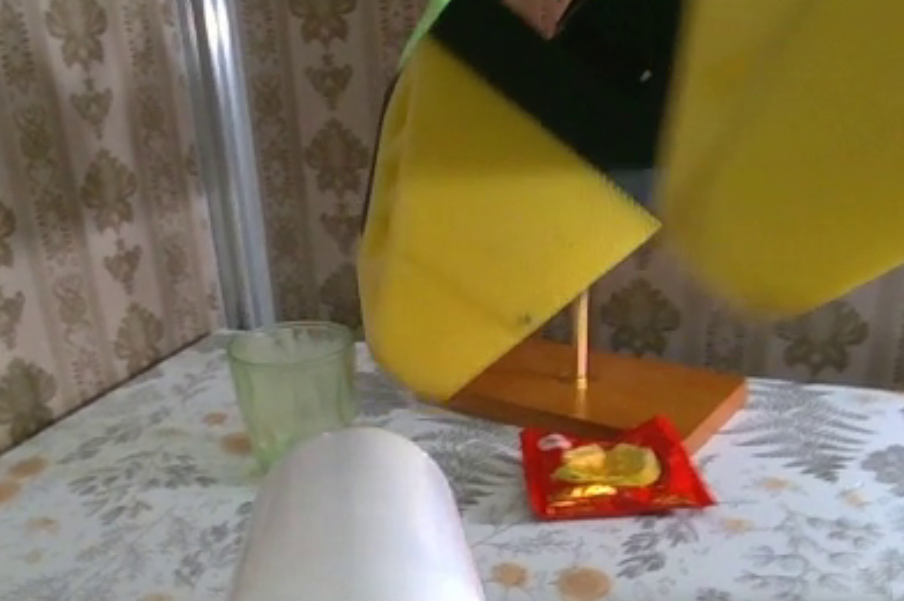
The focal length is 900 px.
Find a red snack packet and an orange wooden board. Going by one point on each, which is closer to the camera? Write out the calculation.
Red snack packet: at (636, 472), depth ~ 54.2 cm
Orange wooden board: at (528, 387), depth ~ 66.9 cm
Depths: 54.2 < 66.9
Answer: red snack packet
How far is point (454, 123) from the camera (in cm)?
15.0
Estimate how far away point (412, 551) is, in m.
0.067
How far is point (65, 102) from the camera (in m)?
0.717
